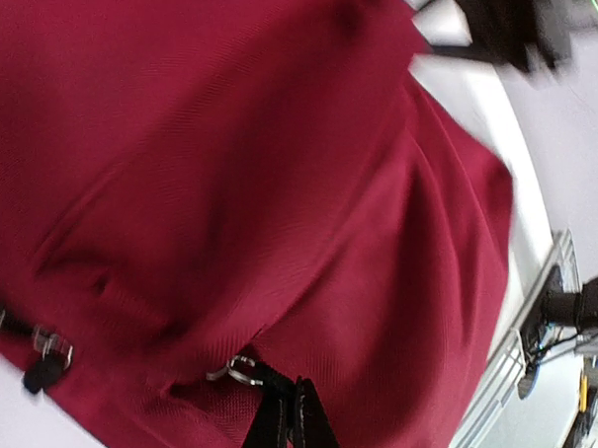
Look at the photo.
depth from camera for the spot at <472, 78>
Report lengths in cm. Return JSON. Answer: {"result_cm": 43.5}
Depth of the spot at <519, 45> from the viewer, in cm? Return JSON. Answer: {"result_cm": 14.0}
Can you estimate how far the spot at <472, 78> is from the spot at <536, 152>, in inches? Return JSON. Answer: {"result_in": 8.6}
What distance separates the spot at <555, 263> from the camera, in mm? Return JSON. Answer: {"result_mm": 503}
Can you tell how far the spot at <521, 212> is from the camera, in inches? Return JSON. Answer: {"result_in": 18.2}
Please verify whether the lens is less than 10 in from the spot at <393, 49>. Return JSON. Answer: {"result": true}
